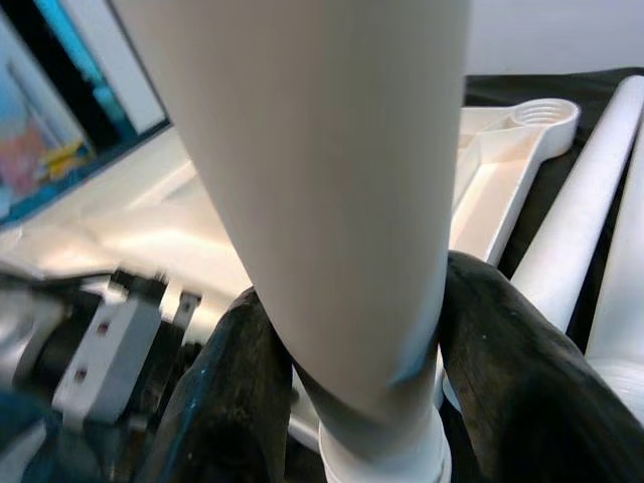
> Verify: the spot at pixel x=130, y=422 has smaller depth from the camera than the spot at pixel x=367, y=329.
no
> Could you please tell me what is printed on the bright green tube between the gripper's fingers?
The tube between the fingers is actually white rather than green, and no printing can be seen on it.
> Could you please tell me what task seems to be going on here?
A gripper seems to be handling a white tube, possibly to fit it together with another white part.
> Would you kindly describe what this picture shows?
A close-up view shows two dark gripper fingers around a white tube, with a white molded plastic piece behind it, more white tubes lying on a dark surface to the right, and blurry equipment on the left.
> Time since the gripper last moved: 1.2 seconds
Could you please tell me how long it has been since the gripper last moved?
It has been 1.2 seconds since the gripper last moved.
> Who's closer to the camera, the spot at pixel x=349, y=346 or the spare legs located at x=584, y=222?
spot at pixel x=349, y=346
